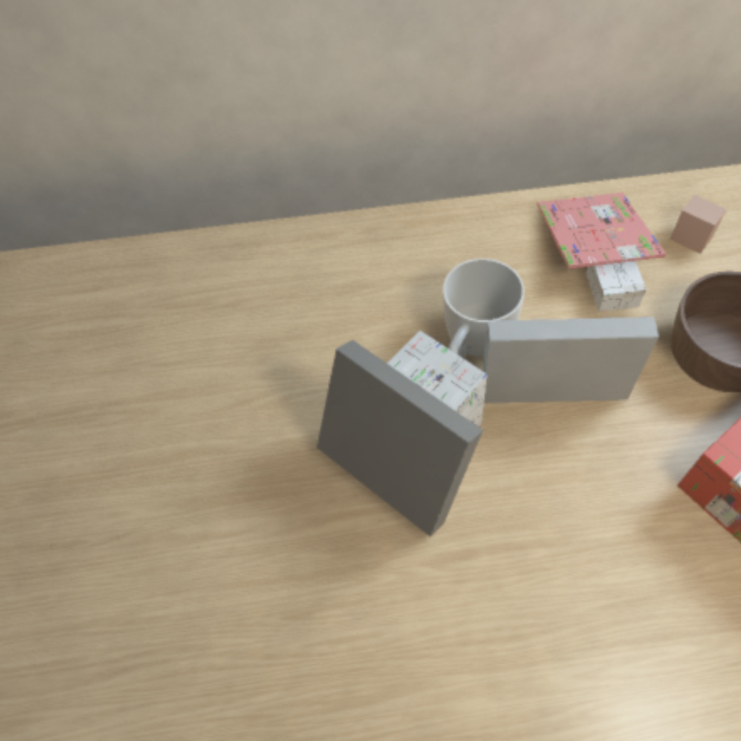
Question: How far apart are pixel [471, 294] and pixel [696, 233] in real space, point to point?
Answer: Roughly 26.9 cm.

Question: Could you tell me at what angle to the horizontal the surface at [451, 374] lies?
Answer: Roughly 0 deg.

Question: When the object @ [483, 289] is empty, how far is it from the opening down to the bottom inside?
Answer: Roughly 6.6 cm.

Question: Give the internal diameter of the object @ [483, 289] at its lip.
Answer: Roughly 7.7 cm.

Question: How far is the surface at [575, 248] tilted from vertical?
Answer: Roughly 75 deg.

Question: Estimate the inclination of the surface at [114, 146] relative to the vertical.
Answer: Roughly 0 deg.

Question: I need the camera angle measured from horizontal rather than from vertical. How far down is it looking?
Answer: Roughly 57 deg.

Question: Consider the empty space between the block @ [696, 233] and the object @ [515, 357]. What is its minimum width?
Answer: Roughly 20.7 cm.

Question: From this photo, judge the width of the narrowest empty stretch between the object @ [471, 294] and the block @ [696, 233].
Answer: Roughly 22.3 cm.

